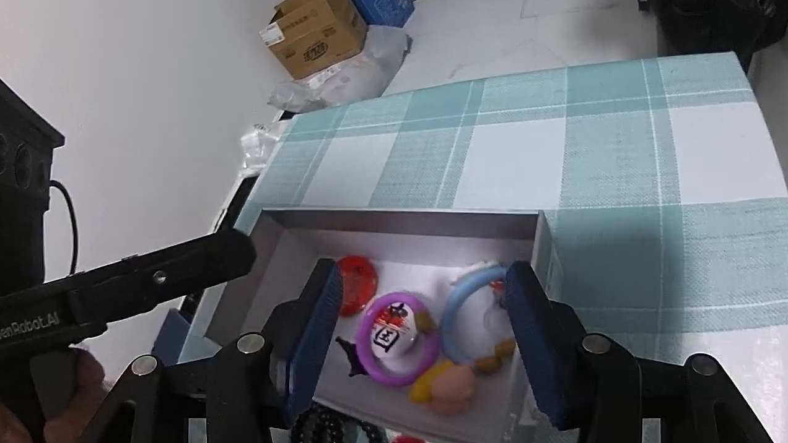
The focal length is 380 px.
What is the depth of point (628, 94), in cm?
23.7
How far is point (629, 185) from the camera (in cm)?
19.9
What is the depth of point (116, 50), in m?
0.714
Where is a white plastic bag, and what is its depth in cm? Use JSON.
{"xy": [365, 75], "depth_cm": 108.3}
